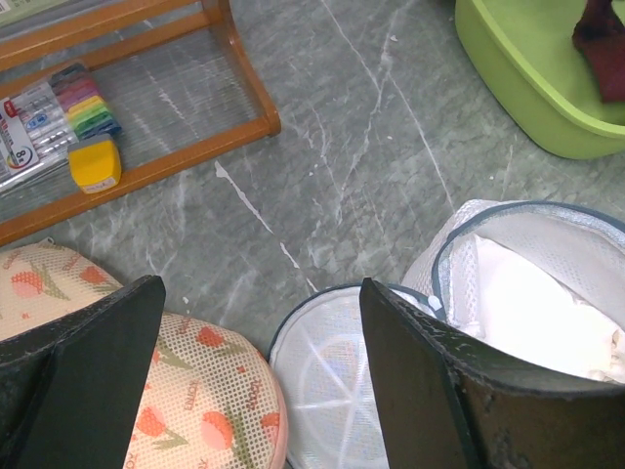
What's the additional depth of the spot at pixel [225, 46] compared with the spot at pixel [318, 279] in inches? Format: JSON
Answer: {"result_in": 2.8}
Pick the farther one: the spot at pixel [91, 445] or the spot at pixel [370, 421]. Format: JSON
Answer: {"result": "spot at pixel [370, 421]"}
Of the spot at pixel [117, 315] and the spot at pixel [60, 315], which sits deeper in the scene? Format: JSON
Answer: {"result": "spot at pixel [60, 315]"}
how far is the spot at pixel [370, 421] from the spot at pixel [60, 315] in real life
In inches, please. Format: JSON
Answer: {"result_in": 9.9}
